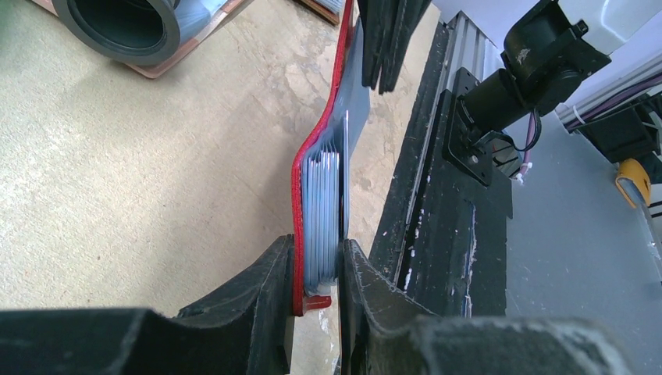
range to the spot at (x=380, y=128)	334 millimetres
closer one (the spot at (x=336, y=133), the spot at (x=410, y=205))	The spot at (x=336, y=133)
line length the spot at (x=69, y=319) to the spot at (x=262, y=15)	328 millimetres
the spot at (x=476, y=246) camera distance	324 millimetres
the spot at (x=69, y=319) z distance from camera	32 millimetres
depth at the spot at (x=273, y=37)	304 millimetres
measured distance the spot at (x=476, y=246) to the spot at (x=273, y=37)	273 millimetres
